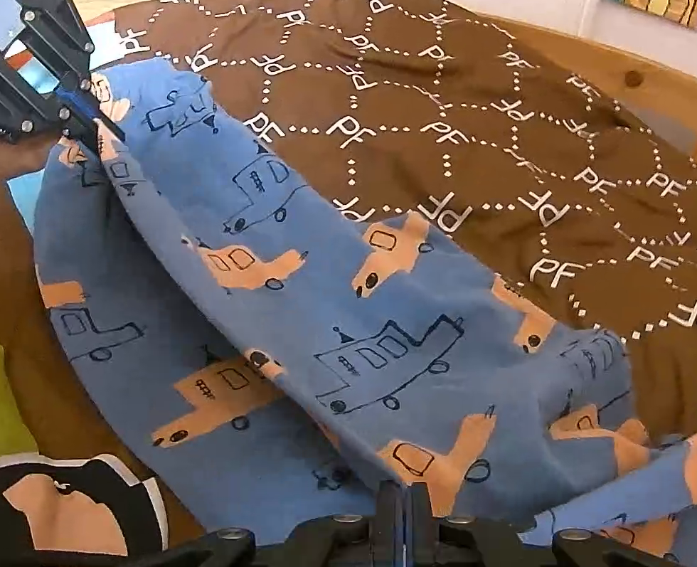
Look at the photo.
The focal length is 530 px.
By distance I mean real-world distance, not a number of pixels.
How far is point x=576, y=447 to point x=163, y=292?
roughly 8.8 inches
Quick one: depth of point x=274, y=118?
roughly 16.0 inches
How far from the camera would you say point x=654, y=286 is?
roughly 11.3 inches
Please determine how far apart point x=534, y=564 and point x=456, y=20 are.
roughly 21.9 inches
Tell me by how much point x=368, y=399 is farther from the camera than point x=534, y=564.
roughly 6.5 inches
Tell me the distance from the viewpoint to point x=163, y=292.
roughly 11.1 inches
